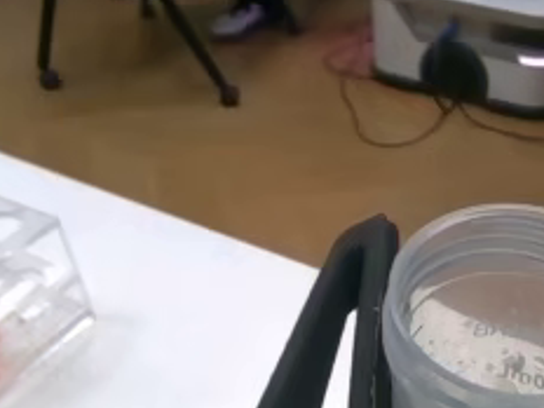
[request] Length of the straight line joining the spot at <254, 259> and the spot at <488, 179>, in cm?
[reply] ~136.7 centimetres
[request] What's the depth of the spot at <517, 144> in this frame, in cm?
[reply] The depth is 186.5 centimetres.
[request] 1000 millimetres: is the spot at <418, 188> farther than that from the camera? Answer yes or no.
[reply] yes
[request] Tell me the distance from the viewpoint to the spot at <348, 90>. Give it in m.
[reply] It's about 2.181 metres away.
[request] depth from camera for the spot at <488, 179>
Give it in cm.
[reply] Roughly 175.3 centimetres from the viewpoint.
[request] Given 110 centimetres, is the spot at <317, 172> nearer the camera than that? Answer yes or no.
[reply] no
